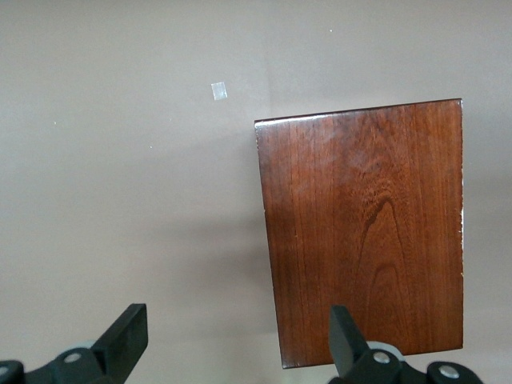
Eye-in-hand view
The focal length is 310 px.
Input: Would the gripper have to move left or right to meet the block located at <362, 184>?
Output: From what I can see, right.
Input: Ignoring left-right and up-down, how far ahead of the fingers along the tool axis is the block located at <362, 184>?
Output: 231 mm forward.
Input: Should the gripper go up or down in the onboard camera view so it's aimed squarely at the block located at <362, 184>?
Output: Nudge it up.
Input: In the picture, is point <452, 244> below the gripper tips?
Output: No.
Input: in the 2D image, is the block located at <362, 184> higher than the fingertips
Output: Yes.
